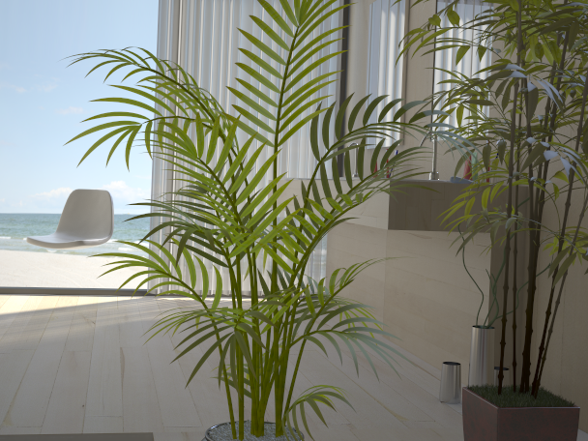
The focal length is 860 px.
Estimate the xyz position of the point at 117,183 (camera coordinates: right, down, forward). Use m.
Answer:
(-3.20, -0.68, 15.44)

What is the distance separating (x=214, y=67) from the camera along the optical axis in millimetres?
5405

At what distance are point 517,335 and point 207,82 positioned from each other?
113 inches

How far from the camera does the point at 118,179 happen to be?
15.4m

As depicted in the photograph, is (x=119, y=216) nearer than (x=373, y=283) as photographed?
No

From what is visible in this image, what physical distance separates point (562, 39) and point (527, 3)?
25 centimetres

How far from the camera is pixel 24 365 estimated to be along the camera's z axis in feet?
11.0

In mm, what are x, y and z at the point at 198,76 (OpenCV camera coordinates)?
(-598, -901, 5336)

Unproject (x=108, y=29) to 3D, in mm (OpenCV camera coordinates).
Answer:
(-3341, -3445, 15296)

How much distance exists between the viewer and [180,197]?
536cm

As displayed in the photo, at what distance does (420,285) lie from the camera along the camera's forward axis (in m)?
3.84

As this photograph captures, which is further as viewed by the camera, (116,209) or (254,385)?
(116,209)

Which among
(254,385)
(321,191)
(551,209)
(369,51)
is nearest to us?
(254,385)

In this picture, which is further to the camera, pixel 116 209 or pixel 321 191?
pixel 116 209

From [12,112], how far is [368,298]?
1191cm

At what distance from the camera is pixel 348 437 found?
2.57 metres

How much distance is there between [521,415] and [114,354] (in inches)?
83.3

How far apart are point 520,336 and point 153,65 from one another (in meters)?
13.1

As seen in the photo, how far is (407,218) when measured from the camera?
3.07m

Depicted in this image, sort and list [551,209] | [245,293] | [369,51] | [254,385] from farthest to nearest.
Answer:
[245,293] > [369,51] > [551,209] > [254,385]

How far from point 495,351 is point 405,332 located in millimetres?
873

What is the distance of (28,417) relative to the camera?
103 inches

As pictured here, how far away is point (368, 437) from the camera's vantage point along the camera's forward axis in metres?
2.57
